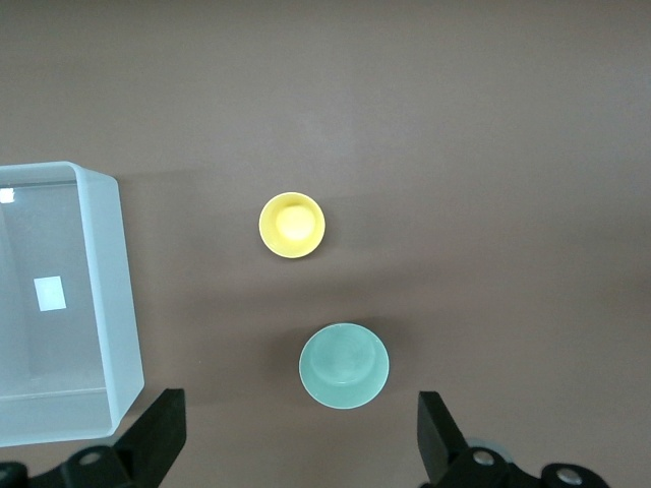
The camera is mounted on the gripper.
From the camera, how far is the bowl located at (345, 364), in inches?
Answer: 22.3 in
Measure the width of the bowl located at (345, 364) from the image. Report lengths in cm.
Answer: 12.4 cm
